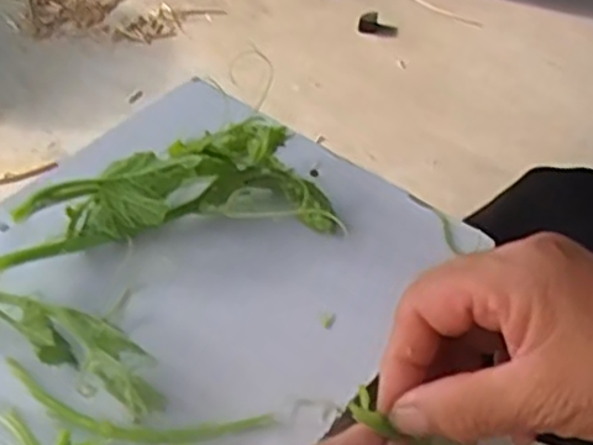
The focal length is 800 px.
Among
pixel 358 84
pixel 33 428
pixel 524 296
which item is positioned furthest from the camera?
pixel 358 84

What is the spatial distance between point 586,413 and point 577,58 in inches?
44.30

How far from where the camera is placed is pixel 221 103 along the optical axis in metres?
0.540

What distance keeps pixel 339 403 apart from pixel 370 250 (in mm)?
97

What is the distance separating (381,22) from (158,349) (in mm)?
1026

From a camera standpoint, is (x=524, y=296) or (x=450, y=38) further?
(x=450, y=38)

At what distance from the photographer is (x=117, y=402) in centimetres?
38.4

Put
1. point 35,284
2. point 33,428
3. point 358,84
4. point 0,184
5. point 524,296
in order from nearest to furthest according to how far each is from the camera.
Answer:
point 524,296, point 33,428, point 35,284, point 0,184, point 358,84

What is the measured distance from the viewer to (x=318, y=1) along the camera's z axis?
4.540 feet

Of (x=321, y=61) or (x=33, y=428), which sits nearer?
(x=33, y=428)

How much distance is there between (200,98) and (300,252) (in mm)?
152

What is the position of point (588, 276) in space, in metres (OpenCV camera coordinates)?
(0.096, 0.018, 0.262)

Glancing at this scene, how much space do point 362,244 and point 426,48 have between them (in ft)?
2.999

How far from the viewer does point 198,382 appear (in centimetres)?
39.7

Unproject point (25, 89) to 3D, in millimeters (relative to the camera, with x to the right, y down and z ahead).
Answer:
(-426, -209, 1262)

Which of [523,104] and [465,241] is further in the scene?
[523,104]

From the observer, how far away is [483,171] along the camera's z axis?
1120 mm

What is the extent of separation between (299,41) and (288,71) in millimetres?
77

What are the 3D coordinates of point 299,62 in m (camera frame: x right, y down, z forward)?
(0.005, -0.251, 1.255)

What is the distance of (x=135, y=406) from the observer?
37.5 centimetres

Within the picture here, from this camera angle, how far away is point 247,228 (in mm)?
453

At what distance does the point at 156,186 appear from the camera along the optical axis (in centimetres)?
44.1

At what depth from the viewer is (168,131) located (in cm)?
54.4
